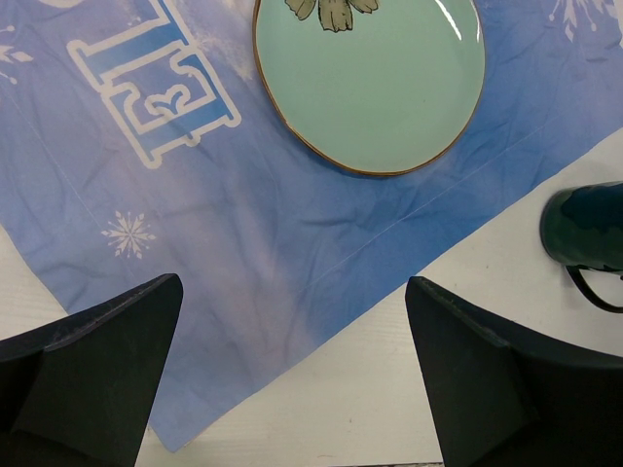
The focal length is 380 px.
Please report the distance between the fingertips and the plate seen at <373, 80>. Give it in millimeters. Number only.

225

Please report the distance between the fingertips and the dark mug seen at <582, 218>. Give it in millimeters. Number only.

322

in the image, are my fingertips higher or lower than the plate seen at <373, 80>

lower

